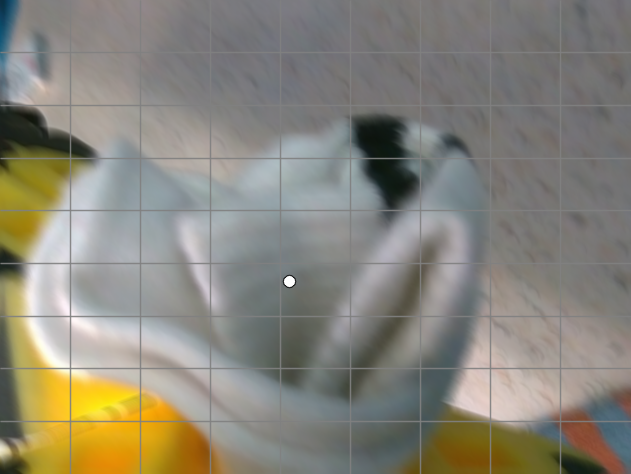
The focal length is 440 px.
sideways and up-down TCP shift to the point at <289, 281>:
right 0.00 m, then up 0.04 m
